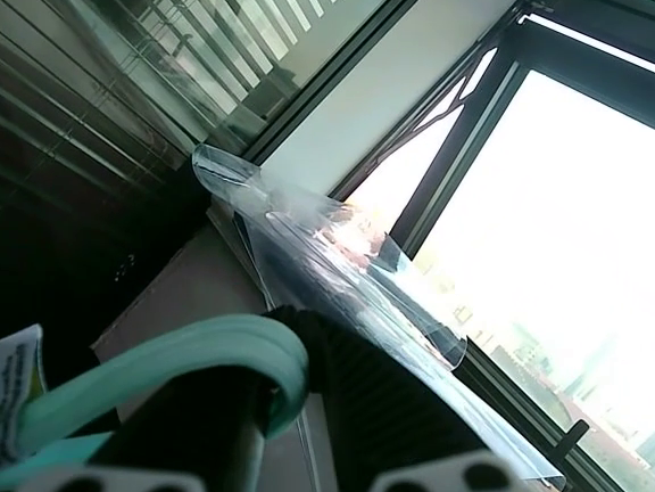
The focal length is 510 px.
[request] Along the viewing direction, how far away is the surface at (497, 367)? Roughly is fine. Don't use digits.
[reply] seventy-one centimetres
[request] From this vantage point, how far off is the surface at (497, 97)? Roughly is fine. Don't use digits.
[reply] eighty-four centimetres
[request] Can you tell me whether the surface at (391, 203) or the surface at (220, 177) is closer to the camera?
[reply] the surface at (220, 177)
[request] Which is nearer in depth, the surface at (403, 113) or the surface at (249, 185)?
[reply] the surface at (249, 185)
[request] How far is the surface at (529, 21) from where the picture was taken? Roughly is fine. Don't use digits.
[reply] eighty-four centimetres
